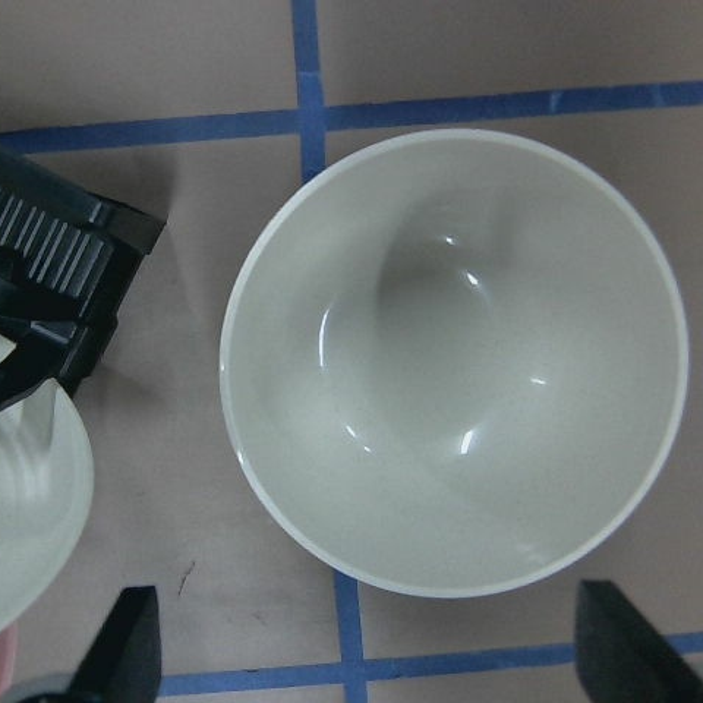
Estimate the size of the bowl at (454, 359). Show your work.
Physical size ≈ 15.6 cm
Opposite edges: (220, 363), (687, 363)
Size in pixels = 687 − 220 = 467 px
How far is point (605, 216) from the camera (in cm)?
22.5
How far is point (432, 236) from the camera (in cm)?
28.0
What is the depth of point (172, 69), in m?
0.267
